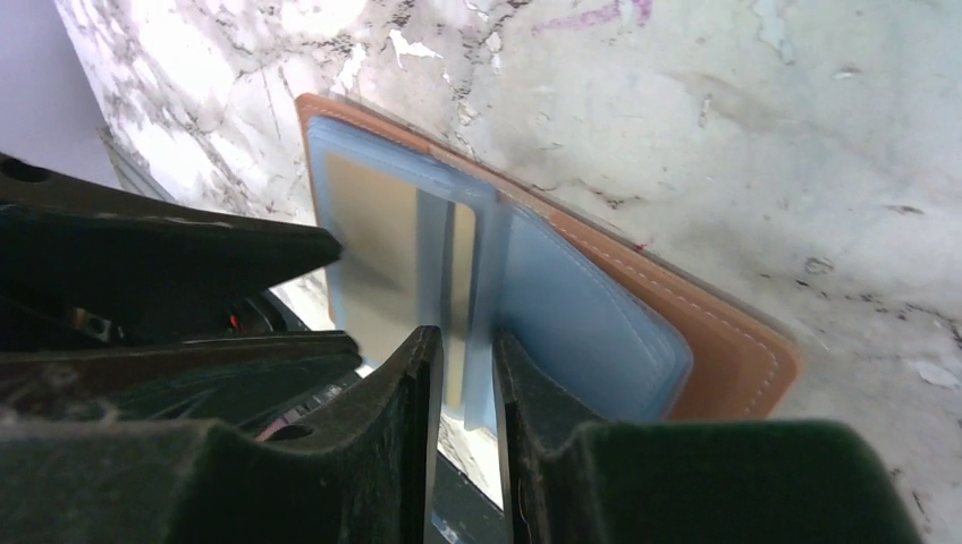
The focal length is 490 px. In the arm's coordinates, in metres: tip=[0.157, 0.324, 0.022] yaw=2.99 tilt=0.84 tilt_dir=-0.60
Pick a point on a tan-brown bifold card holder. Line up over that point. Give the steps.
Tan-brown bifold card holder: pixel (472, 260)
Where the gripper would land: (474, 332)
Gap right in the picture ~ 0.000 m
Gap up in the picture ~ 0.026 m
Picture right, in the arm's axes = (cos(yaw), sin(yaw)) = (cos(2.99), sin(2.99)) = (-0.989, 0.151)
Picture up, in the arm's axes = (-sin(yaw), cos(yaw)) = (-0.151, -0.989)
Move = gap right * picture right + gap up * picture up = 0.000 * (-0.989, 0.151) + 0.026 * (-0.151, -0.989) = (-0.004, -0.026) m
Target = tip + move = (0.157, 0.324) + (-0.004, -0.026) = (0.153, 0.298) m
Distance to move = sqrt((-0.004)**2 + (-0.026)**2) = 0.026 m
Lined up already (within 0.02 m)? 0.026 >= 0.02, so no
